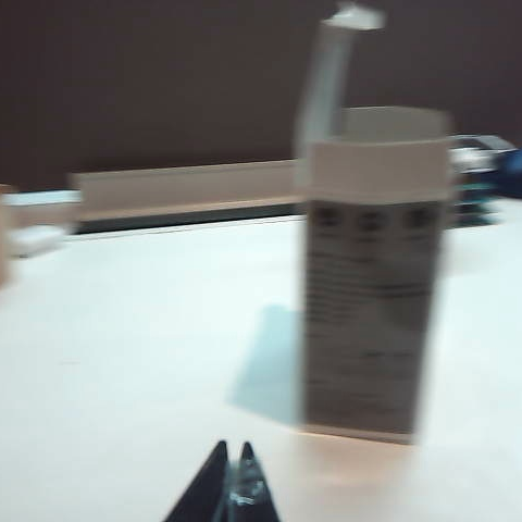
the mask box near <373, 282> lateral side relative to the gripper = Right
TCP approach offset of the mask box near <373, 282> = 16 cm
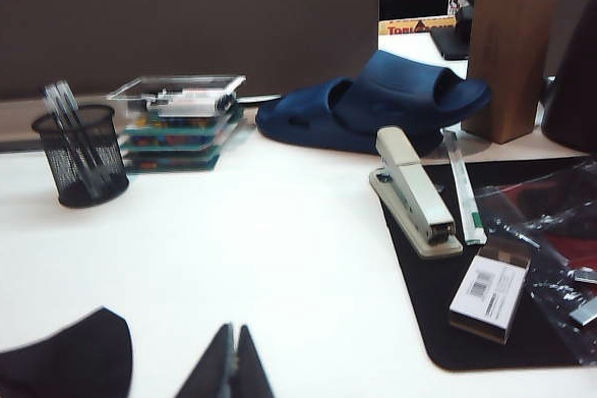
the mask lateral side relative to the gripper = Left
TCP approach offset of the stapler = 28 cm
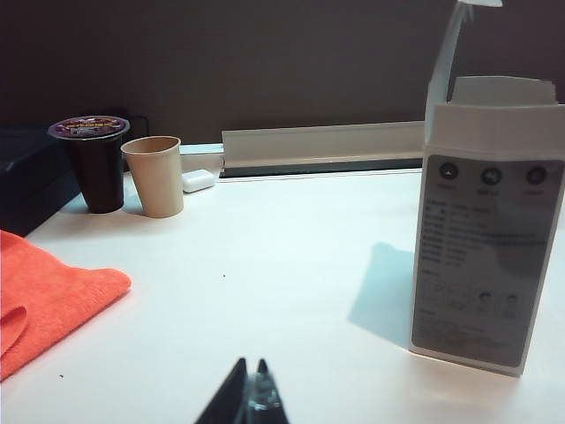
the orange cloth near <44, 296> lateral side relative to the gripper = Left
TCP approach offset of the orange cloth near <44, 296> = 22 cm
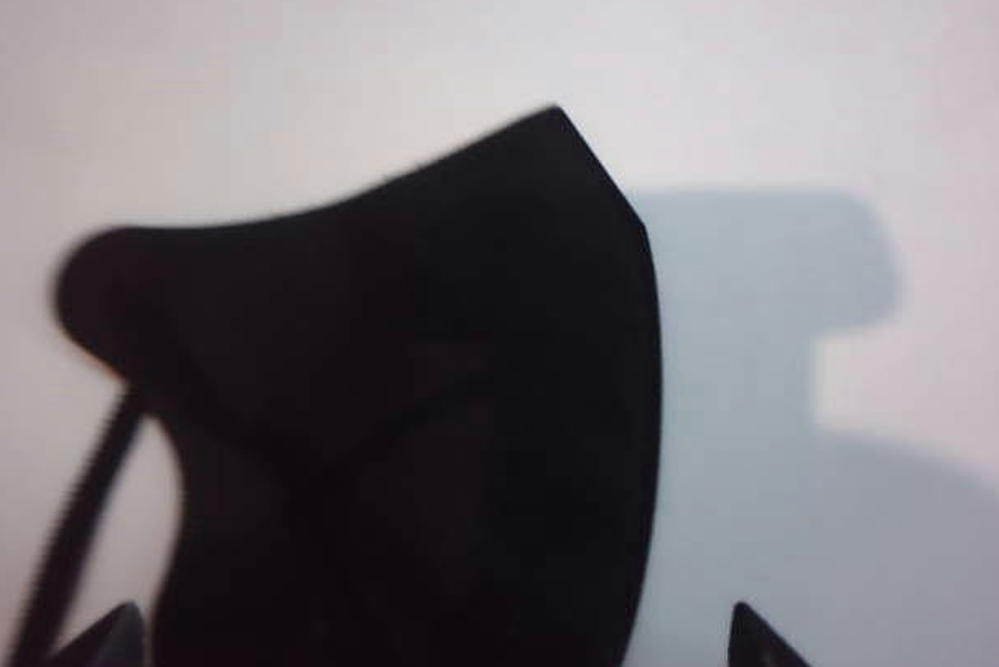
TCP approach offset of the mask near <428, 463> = 4 cm
